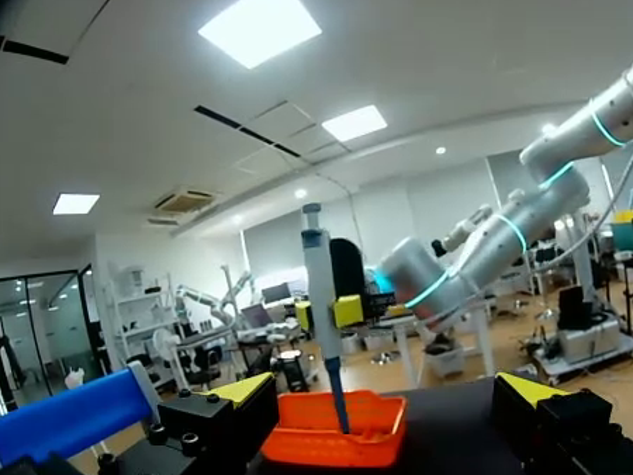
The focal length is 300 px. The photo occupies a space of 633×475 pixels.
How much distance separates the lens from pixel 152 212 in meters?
4.131

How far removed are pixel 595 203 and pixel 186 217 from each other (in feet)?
24.023

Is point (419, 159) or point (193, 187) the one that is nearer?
point (193, 187)

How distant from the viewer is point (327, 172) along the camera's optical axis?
4.241m

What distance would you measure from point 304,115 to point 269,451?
2.824 meters

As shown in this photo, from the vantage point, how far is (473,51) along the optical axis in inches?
75.09

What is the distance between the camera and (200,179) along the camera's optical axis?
3589mm

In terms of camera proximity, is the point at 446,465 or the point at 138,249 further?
the point at 138,249

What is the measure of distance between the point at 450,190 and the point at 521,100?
7.369ft

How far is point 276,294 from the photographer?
6018mm

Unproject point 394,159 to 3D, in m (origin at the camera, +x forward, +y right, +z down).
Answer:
(4.220, 1.113, -1.175)

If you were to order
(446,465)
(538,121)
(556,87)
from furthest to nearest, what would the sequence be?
(538,121) > (556,87) > (446,465)

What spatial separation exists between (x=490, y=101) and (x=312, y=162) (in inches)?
95.27

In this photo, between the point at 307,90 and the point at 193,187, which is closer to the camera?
the point at 307,90

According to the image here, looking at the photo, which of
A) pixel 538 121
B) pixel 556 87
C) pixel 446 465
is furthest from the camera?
pixel 538 121

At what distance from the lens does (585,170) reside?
3.694 m

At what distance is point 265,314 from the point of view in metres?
2.464

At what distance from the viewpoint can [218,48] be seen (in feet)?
5.281

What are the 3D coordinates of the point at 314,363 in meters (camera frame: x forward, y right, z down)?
(3.630, -0.073, 1.612)

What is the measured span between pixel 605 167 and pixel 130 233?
335.28 inches

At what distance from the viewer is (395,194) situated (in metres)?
5.166

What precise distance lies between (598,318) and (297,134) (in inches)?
128.00

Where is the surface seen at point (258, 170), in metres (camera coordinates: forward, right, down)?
(3.873, -0.797, -0.886)
